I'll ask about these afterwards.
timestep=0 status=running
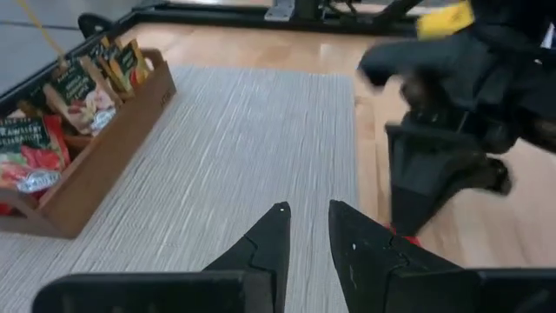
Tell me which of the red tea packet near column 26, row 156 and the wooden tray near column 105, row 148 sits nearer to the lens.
The red tea packet is nearer.
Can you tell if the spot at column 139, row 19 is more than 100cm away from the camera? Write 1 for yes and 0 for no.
0
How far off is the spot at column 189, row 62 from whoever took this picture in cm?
Roughly 47.2cm from the viewpoint.
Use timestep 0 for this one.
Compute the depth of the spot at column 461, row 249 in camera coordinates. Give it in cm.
The spot at column 461, row 249 sits about 23.8cm away.
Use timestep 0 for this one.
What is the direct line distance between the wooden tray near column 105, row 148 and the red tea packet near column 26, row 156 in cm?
They're about 6.1cm apart.
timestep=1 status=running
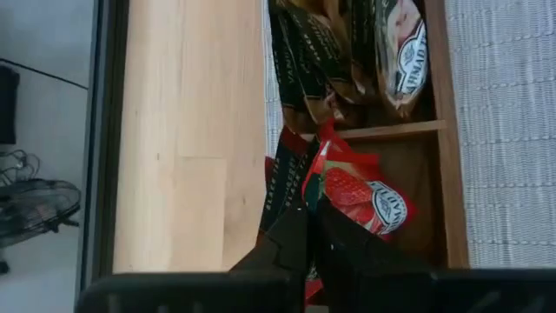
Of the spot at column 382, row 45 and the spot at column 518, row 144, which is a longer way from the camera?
the spot at column 518, row 144
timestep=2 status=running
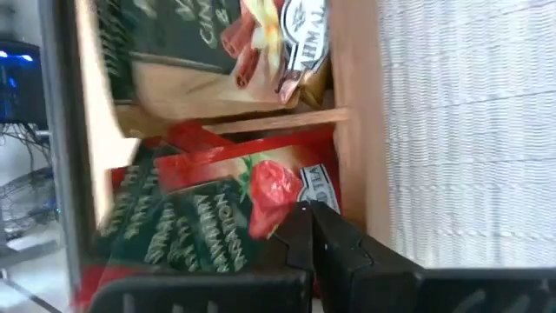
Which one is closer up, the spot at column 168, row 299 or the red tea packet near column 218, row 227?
Pretty sure it's the spot at column 168, row 299.
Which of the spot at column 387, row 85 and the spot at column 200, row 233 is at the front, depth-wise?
The spot at column 200, row 233 is closer.
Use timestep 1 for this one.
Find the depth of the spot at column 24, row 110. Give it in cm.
Maybe 166.9cm.
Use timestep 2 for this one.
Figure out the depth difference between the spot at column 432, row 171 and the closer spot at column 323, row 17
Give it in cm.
It's 2.1cm farther away.
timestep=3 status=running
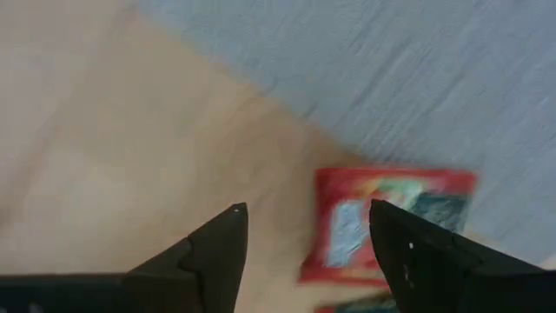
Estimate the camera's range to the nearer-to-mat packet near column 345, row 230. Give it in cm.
Around 13.2cm.
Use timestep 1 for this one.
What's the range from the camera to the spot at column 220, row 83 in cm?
21.5cm.
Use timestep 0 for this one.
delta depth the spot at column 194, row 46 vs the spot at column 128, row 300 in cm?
Something like 48.1cm.
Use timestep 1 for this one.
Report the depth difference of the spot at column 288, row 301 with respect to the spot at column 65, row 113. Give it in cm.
That's about -150.4cm.
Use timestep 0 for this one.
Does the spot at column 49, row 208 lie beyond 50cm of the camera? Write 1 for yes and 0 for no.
0
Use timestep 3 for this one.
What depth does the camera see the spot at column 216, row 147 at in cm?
12.8cm.
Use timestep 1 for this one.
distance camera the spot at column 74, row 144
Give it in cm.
The depth is 151.2cm.
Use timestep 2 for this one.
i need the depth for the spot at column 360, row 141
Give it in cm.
Maybe 10.3cm.
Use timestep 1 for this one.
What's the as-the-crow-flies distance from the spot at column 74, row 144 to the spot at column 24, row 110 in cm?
The distance is about 49.3cm.
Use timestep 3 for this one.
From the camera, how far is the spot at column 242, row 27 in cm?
11.4cm, roughly.
